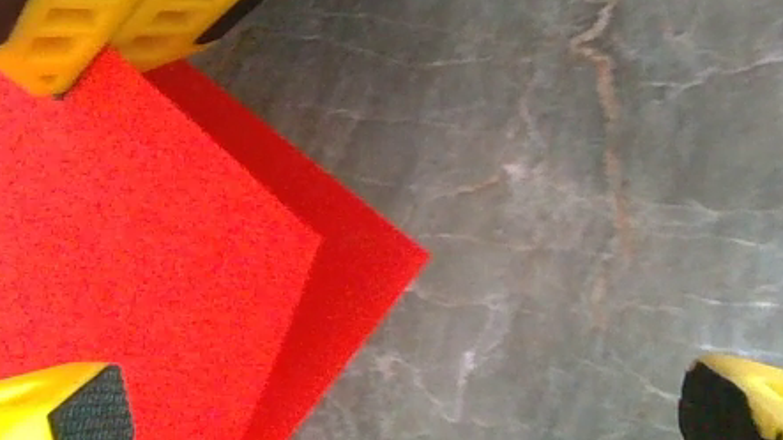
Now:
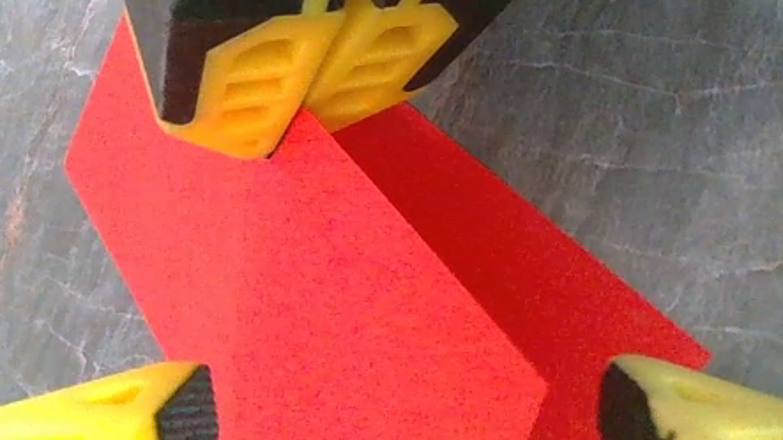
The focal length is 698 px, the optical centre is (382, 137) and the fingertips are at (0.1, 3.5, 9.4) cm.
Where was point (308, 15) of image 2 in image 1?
out of view
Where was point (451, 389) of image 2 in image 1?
[241, 267]
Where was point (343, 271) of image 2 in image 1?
[138, 199]
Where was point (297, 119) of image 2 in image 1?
[100, 57]
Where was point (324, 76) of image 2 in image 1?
[133, 17]
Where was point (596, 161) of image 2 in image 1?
[350, 114]
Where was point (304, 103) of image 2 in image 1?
[110, 41]
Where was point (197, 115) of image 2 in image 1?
[11, 38]
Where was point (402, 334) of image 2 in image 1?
[197, 245]
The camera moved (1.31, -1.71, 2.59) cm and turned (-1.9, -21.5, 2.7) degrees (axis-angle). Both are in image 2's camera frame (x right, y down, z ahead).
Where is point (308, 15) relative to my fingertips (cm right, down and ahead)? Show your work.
Match in image 1: out of view, so can't triangulate
Estimated depth ≈ 9.7 cm
Right of the camera = (x - centre x) * depth / focal length = (308 - 382) * 9.7 / 698 = -1.0 cm
Down from the camera = (y - centre y) * depth / focal length = (15 - 137) * 9.7 / 698 = -1.7 cm
Offset = (right, down, depth) - fingertips = (-1.0, -1.7, 9.7) - (0.1, 3.5, 9.4) = (-1.1, -5.2, 0.3) cm
Would the fingertips close on that exact spot? no
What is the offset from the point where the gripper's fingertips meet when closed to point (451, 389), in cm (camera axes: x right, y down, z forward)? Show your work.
Match in image 1: (241, 267)
Lens distortion: small
Corrected for the turn = (241, 267) rotated by (1.9, 21.5, -2.7) degrees = (512, 243)
Disparity in y = 243 - 389 = -146 px
Pixels from centre = 243 - 137 = 106 px
Depth = (focal length * move down - pixels from centre * move ahead) / disparity = (698 * (-1.71) - 106 * 2.59) / (-146) = (-1193.58 - 274.54) / (-146) = -1468.12 / (-146) = 10.1 cm
Right of the camera = (x - centre x) * depth / focal length = (451 - 382) * 10.1 / 698 = 1.0 cm
Down from the camera = (y - centre y) * depth / focal length = (389 - 137) * 10.1 / 698 = 3.6 cm
Offset = (right, down, depth) - fingertips = (1.0, 3.6, 10.1) - (0.1, 3.5, 9.4) = (0.9, 0.1, 0.7) cm
Would the fingertips close on that exact spot? maybe
